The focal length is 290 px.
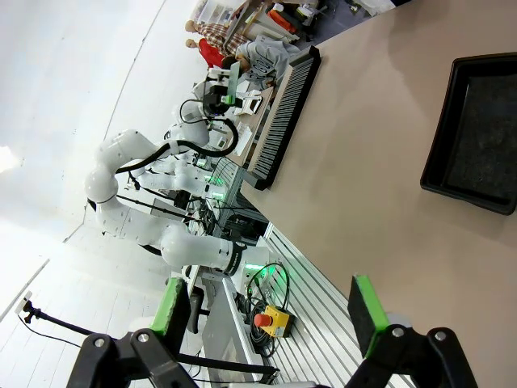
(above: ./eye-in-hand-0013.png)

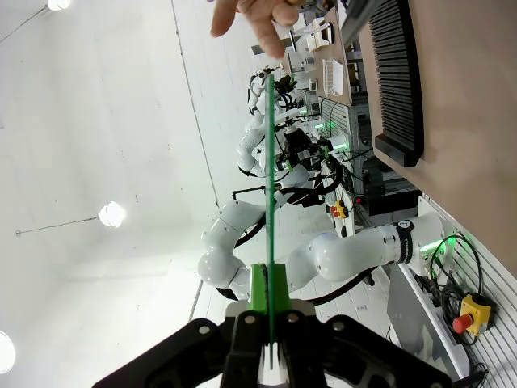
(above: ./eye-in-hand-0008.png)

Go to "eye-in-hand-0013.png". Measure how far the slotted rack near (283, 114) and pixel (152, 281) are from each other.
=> Roughly 14.3 feet
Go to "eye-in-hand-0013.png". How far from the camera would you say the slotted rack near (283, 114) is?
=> Roughly 3.0 feet
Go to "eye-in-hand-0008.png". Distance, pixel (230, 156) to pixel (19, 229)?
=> Roughly 13.0 feet
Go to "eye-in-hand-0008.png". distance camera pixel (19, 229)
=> Roughly 11.6 feet
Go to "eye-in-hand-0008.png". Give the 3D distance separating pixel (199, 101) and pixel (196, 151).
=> Roughly 3.0 feet
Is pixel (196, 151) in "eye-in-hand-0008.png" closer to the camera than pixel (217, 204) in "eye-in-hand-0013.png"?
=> No
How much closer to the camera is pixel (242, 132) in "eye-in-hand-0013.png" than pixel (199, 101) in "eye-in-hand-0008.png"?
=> 8.2 feet
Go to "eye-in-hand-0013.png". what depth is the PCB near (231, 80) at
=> Roughly 2.8 feet
